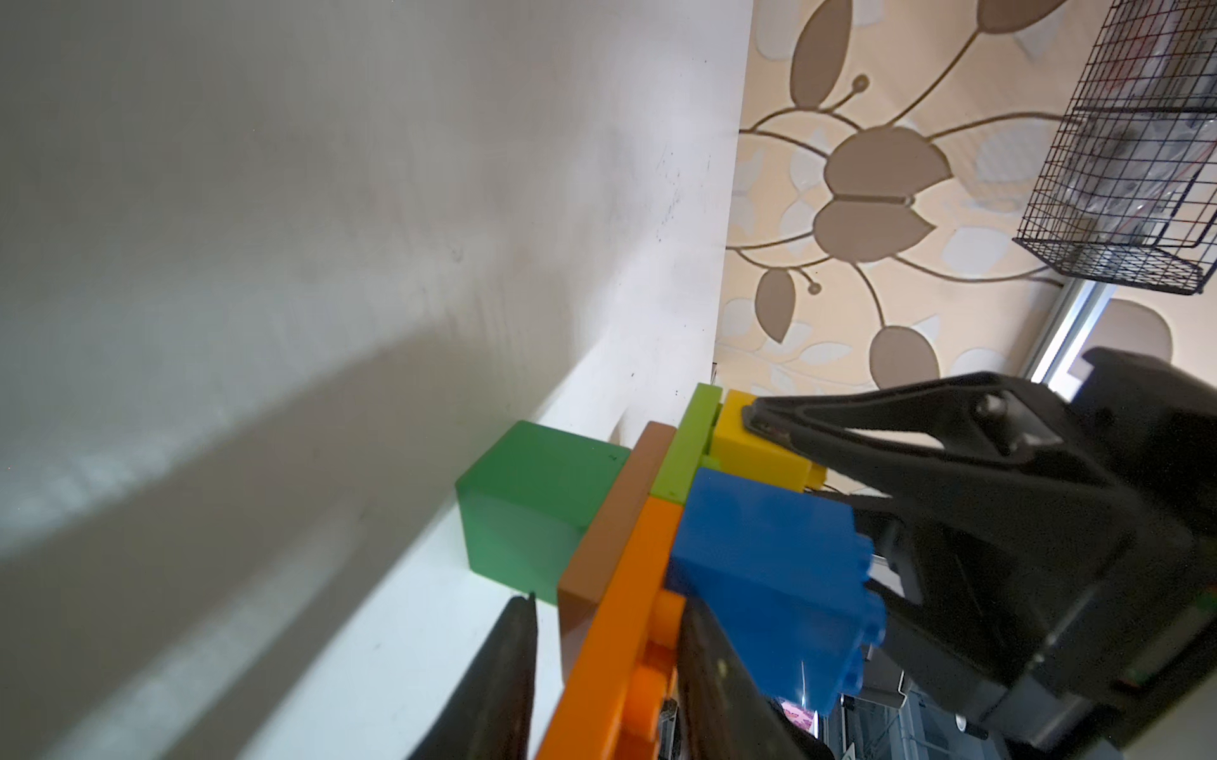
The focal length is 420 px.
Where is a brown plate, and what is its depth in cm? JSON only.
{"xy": [615, 525], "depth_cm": 10.1}
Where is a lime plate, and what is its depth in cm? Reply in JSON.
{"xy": [692, 440], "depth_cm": 13.0}
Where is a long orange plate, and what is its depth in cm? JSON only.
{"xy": [620, 631], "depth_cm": 7.7}
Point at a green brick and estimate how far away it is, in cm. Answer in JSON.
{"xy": [534, 500], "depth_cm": 10.9}
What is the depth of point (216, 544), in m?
0.061
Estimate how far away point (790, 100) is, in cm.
52.1
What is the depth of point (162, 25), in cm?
4.7
